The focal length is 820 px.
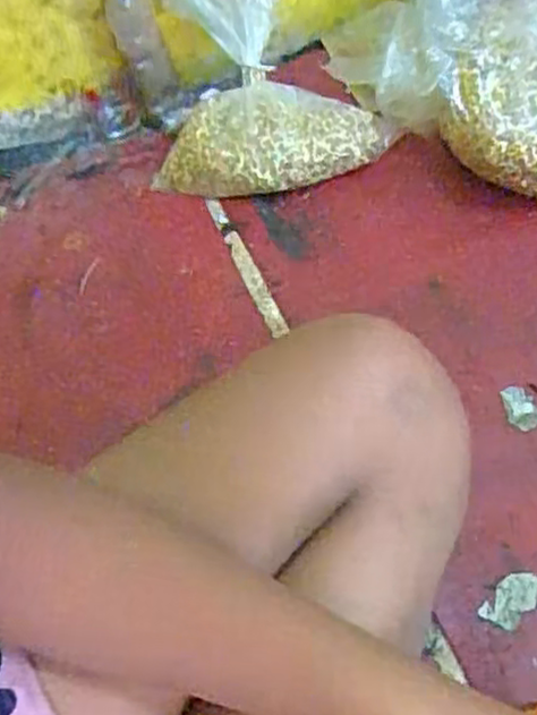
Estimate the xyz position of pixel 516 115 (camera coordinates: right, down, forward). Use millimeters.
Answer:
(211, -207, 677)

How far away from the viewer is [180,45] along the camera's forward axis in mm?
905

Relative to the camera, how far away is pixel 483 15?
0.635m

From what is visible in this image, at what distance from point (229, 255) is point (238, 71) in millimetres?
243

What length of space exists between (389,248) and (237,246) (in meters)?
0.149

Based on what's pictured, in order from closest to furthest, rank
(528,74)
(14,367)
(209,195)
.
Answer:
(528,74) → (14,367) → (209,195)

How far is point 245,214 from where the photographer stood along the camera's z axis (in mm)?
849

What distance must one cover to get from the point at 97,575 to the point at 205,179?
1.850 ft

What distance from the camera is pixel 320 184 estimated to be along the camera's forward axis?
0.829 meters

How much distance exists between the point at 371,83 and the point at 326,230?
6.56 inches

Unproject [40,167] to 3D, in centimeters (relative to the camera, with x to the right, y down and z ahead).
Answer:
(-25.8, -21.7, 93.8)

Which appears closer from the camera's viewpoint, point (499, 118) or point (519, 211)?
point (499, 118)

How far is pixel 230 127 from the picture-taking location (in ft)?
2.707

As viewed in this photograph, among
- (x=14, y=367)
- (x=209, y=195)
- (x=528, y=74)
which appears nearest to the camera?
(x=528, y=74)

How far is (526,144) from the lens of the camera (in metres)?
0.692

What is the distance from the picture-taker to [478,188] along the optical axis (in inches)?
30.50

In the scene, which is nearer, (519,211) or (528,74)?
(528,74)

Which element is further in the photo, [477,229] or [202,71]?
[202,71]

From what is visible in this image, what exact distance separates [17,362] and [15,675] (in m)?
0.410

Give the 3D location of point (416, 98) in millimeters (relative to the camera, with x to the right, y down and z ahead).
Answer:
(148, -259, 799)

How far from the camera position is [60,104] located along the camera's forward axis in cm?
96.5

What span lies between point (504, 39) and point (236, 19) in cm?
32.3

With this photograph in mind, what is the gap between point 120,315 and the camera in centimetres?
78.6
